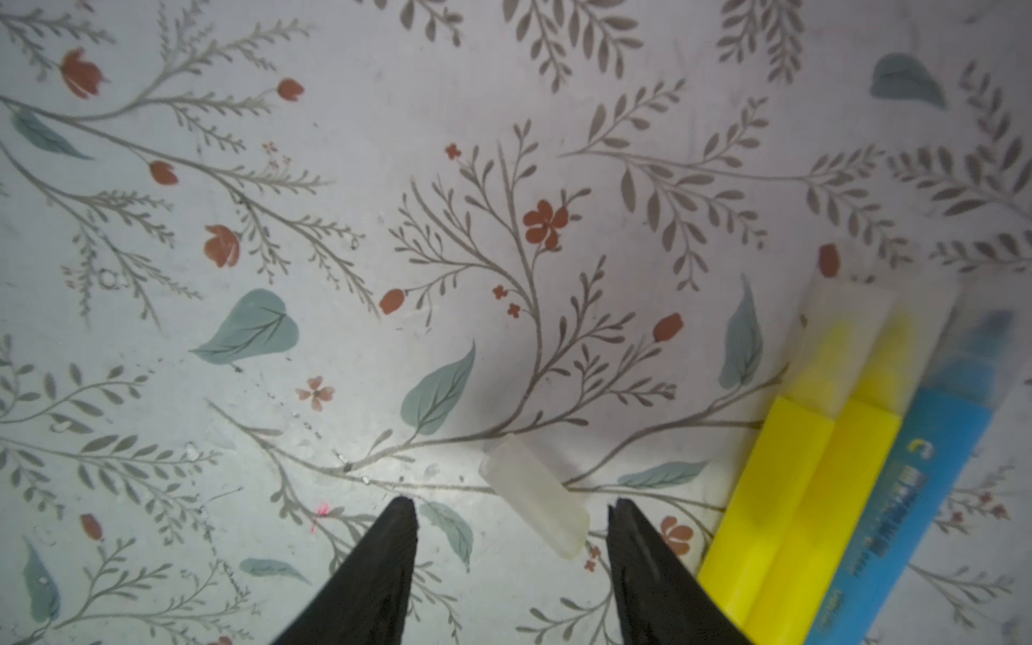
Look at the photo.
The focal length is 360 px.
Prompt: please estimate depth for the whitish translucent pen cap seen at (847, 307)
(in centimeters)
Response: ~10.9 cm.

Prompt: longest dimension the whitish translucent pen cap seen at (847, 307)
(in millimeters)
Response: ~39 mm.

